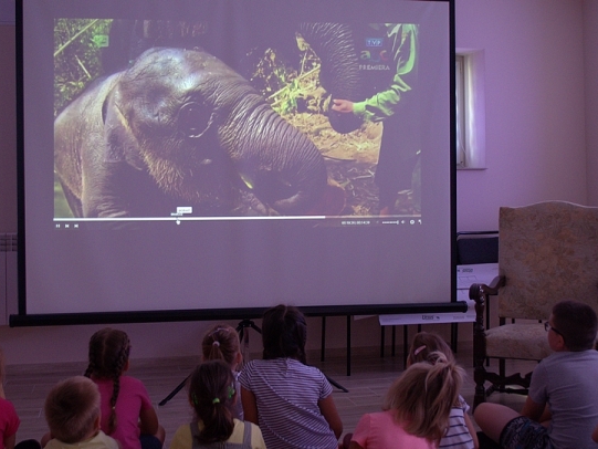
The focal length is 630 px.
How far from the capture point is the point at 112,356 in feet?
6.84

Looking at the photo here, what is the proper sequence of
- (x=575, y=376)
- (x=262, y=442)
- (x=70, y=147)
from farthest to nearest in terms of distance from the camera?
1. (x=70, y=147)
2. (x=575, y=376)
3. (x=262, y=442)

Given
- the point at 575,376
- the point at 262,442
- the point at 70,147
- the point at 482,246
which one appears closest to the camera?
the point at 262,442

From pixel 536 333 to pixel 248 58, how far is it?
2.35 meters

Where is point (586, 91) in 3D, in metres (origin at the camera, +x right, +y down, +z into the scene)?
(2.39, -1.11, 5.24)

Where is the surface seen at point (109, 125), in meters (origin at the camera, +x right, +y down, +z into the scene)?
(-1.14, -0.60, 3.77)

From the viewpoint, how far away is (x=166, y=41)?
3.82 metres

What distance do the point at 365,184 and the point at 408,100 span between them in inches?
25.0

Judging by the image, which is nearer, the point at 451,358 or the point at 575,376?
the point at 451,358

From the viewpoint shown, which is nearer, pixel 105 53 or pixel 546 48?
pixel 105 53

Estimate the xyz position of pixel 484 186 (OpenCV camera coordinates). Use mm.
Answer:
(1501, -308, 5083)

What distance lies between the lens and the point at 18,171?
3641mm

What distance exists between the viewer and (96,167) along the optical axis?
12.3ft

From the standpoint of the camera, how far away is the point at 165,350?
14.9ft

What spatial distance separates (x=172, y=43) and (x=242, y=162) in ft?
2.74

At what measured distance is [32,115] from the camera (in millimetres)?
3681

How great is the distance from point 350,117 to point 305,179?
50cm

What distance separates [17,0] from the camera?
368 cm

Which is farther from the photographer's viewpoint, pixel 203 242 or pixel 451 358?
pixel 203 242

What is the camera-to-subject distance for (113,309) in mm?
3796

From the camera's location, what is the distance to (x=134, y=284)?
3807 millimetres

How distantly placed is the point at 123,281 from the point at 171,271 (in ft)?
0.98

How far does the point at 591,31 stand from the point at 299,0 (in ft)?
8.77
